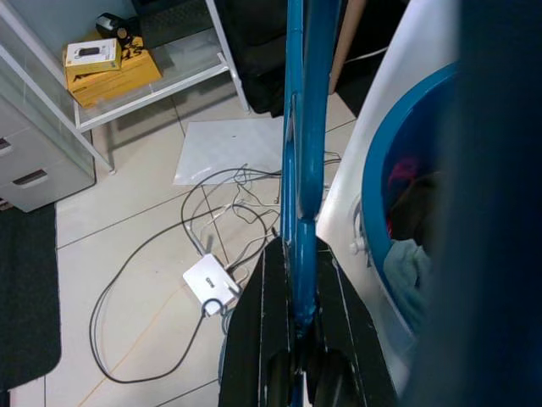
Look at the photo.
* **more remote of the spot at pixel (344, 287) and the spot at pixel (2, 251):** The spot at pixel (2, 251)
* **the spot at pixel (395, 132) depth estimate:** 0.269 m
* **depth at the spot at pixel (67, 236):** 1.061 m
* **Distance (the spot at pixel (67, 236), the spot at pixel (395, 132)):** 1.092 m
